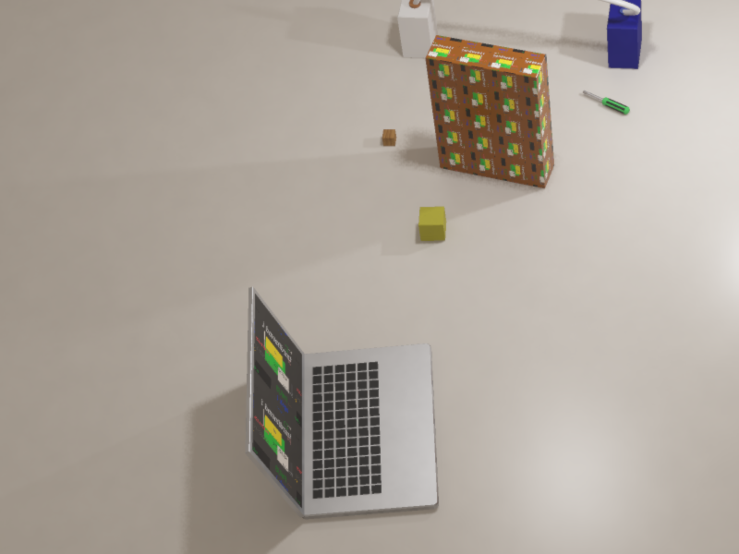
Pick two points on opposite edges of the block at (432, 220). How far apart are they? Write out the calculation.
Actual size ≈ 5.8 cm
Edge pixels: (432, 207), (432, 240)
Size in pixels = 240 - 207 = 33 px
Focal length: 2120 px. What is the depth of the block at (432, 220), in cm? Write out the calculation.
Depth = focal length · actual size / size in pixels = 2120 · 5.8 / 33 = 372.6 cm
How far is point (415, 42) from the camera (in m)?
3.979
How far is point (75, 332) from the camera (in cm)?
368.9
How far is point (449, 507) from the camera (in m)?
3.374
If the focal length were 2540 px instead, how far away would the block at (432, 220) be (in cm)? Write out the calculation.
Depth = focal length · actual size / size in pixels = 2540 · 5.8 / 33 = 446.4 cm
